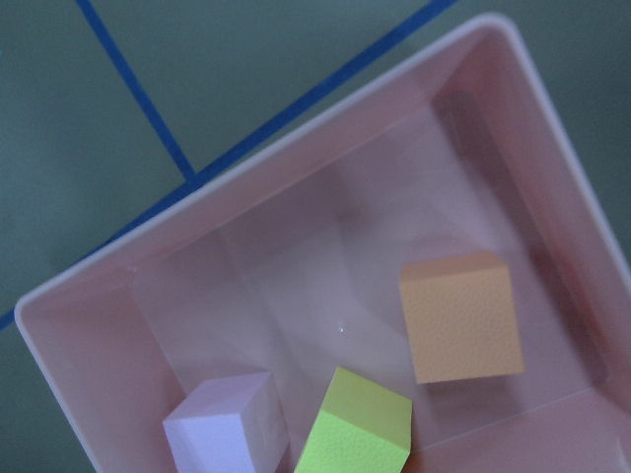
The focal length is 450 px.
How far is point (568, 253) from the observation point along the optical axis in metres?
0.283

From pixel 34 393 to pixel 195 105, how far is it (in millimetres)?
305

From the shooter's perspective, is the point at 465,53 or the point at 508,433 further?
the point at 508,433

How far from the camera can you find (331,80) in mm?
320

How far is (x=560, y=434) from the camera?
0.945ft

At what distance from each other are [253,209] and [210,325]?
10.1 centimetres

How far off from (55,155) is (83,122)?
0.038m

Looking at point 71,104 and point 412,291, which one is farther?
point 71,104

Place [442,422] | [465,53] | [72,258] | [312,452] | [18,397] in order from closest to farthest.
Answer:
[465,53]
[312,452]
[442,422]
[72,258]
[18,397]

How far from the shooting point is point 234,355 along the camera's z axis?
1.184 ft

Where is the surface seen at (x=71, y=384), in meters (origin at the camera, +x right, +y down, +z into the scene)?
(-0.160, 0.098, 0.297)

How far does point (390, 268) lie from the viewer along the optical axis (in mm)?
325

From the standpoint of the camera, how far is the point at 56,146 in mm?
375

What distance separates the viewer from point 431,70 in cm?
24.1

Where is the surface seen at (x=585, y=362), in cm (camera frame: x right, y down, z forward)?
(18.1, 8.6, 30.4)

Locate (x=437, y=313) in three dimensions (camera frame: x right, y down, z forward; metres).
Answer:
(0.069, 0.045, 0.257)

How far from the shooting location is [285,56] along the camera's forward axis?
324 millimetres

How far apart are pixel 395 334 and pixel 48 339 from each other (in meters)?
0.236

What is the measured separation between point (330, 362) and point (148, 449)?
0.143m

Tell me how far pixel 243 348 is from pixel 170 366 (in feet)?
0.221

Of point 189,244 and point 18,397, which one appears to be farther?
point 18,397

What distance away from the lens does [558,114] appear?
0.957 feet

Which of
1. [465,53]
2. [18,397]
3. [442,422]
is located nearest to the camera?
[465,53]
